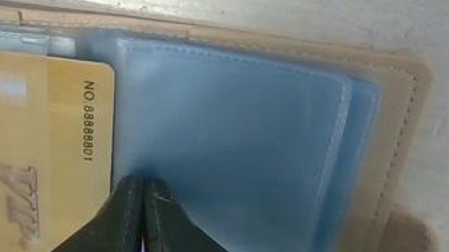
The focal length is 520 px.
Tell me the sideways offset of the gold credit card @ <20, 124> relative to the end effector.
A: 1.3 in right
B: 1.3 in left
B
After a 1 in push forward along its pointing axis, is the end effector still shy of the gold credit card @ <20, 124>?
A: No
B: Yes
A
